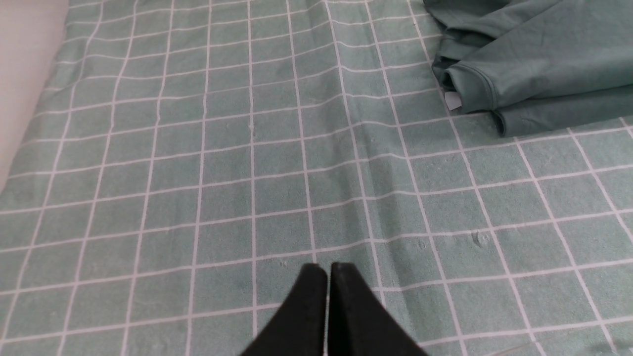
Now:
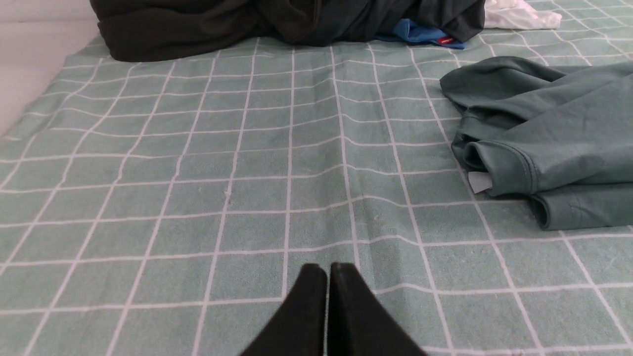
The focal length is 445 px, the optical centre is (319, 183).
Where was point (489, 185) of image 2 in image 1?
[460, 104]
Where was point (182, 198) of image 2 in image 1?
[215, 134]
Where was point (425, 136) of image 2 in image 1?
[409, 56]
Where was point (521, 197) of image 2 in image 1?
[486, 111]
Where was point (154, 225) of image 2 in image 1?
[199, 159]
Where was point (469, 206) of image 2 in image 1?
[445, 122]
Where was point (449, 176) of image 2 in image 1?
[430, 96]
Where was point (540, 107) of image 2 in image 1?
[507, 25]
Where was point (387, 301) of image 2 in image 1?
[383, 204]
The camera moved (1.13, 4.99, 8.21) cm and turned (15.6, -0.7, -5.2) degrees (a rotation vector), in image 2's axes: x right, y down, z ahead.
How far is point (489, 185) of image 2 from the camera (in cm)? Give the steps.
Same point in image 1: (460, 104)
Lens distortion: small
With the camera's turn undone = (460, 104) rotated by (-15.6, 0.7, 5.2) degrees = (466, 239)
Parallax in y = 239 − 185 = 54 px
Pixels from centre = 239 − 183 = 56 px
Depth = (focal length × move down − pixels from centre × move ahead) ÷ parallax = (445 × 4.99 − 56 × 8.21) ÷ 54 = (2220.55 − 459.76) ÷ 54 = 1760.79 ÷ 54 = 32.6 cm
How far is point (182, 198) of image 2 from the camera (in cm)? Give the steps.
Same point in image 1: (215, 134)
Lens distortion: small
With the camera's turn undone = (215, 134) rotated by (-15.6, 0.7, 5.2) degrees = (220, 247)
Parallax in y = 247 − 198 = 49 px
Pixels from centre = 247 − 183 = 64 px
Depth = (focal length × move down − pixels from centre × move ahead) ÷ parallax = (445 × 4.99 − 64 × 8.21) ÷ 49 = (2220.55 − 525.44) ÷ 49 = 1695.11 ÷ 49 = 34.6 cm
